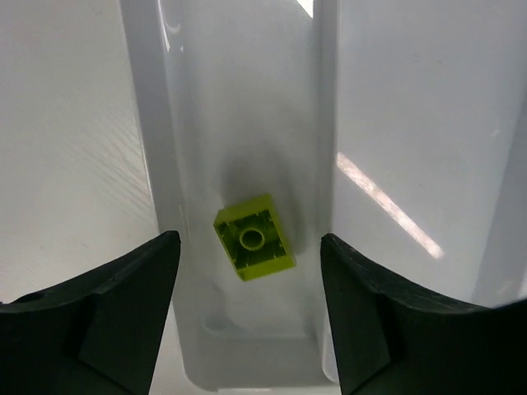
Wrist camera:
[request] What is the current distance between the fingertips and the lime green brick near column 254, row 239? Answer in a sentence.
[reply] The gap is 0.020 meters.
